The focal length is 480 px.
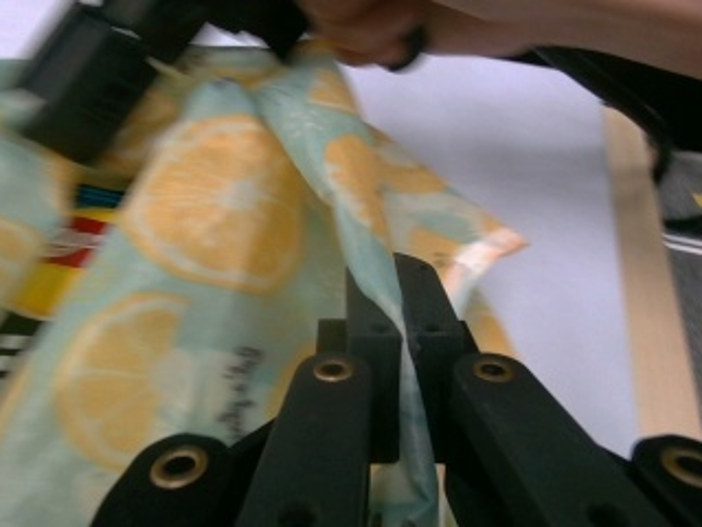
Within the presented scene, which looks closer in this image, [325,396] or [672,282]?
[325,396]

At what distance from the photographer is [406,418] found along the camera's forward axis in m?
0.081

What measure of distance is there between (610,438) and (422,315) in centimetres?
14.3

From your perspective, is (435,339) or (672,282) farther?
(672,282)

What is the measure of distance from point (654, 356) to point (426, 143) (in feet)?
0.524

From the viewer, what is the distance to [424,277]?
0.331 ft

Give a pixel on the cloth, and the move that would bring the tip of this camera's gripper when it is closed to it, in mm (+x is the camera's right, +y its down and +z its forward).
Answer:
(391,297), offset (1, -1, -21)

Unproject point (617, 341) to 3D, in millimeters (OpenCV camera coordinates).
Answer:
(116, 34, 209)

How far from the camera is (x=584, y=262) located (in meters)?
0.234

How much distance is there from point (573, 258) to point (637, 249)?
4.8cm

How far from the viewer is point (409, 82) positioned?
0.319 meters

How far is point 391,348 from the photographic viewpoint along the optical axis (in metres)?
0.079

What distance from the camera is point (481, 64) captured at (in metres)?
0.340

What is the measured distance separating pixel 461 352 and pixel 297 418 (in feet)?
0.107

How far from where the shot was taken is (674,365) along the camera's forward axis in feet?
0.709

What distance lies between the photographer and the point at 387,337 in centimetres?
7.9

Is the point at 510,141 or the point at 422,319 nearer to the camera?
the point at 422,319

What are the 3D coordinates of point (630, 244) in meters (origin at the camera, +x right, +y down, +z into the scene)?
(0.150, -0.010, 0.257)
